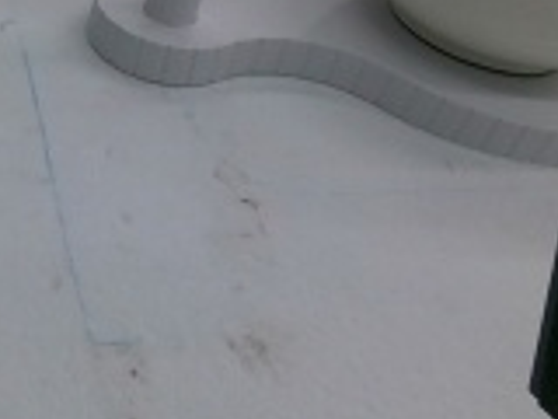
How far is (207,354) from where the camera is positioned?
0.644 feet

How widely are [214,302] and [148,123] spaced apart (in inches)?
2.97

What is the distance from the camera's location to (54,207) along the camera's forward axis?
21.4 centimetres

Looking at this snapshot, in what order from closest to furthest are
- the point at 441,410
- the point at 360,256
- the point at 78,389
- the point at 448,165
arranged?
1. the point at 78,389
2. the point at 441,410
3. the point at 360,256
4. the point at 448,165

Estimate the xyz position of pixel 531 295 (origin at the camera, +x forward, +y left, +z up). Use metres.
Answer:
(0.254, -0.074, -0.026)

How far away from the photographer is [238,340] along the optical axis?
0.665 feet

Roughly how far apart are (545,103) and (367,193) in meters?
0.094

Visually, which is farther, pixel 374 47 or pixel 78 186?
pixel 374 47

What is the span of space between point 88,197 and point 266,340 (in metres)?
0.067

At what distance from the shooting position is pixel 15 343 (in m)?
0.178

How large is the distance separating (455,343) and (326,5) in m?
0.154

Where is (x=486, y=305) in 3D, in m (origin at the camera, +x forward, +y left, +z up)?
(0.244, -0.059, -0.028)

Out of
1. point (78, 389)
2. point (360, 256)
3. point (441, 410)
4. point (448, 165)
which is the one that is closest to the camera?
point (78, 389)

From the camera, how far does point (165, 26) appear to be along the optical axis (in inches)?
10.86

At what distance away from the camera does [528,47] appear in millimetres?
293

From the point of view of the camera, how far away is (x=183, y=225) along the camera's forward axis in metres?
0.226

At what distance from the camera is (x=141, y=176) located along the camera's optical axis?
0.236m

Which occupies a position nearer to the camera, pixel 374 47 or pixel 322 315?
pixel 322 315

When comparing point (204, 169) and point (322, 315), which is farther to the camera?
point (204, 169)

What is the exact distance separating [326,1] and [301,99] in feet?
0.179

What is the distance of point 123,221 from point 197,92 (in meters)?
0.075

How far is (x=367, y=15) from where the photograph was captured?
0.323 meters

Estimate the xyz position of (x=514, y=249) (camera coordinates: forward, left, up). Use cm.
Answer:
(26.8, -7.3, -1.3)
